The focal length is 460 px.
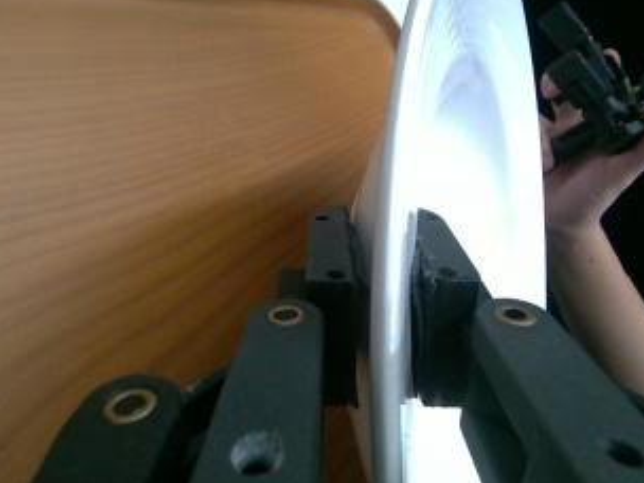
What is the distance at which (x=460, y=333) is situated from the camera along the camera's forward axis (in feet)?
0.264

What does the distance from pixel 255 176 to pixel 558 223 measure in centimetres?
35.7

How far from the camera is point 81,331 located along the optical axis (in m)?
0.105

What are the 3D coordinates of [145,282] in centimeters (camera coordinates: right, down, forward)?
(-4.6, 1.1, 12.1)

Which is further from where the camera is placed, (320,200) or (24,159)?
(320,200)

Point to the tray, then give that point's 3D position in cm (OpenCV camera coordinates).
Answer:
[87, 198], at (-5.9, -1.1, 11.6)

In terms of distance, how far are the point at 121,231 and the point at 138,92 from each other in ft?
0.152

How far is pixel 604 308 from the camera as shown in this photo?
0.449m

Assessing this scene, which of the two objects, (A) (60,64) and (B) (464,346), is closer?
(B) (464,346)

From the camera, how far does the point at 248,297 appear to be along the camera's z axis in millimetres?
146

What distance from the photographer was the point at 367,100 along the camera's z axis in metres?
0.258

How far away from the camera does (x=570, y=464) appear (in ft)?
0.153

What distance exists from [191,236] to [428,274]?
80 mm

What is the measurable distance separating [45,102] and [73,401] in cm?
7.3

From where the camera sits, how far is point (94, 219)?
0.379ft

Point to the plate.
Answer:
[467,145]

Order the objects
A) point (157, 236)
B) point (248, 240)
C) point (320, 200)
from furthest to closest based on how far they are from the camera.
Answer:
point (320, 200) > point (248, 240) > point (157, 236)

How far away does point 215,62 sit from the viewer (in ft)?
0.557

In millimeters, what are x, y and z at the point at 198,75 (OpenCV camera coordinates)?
(-43, -58, 160)
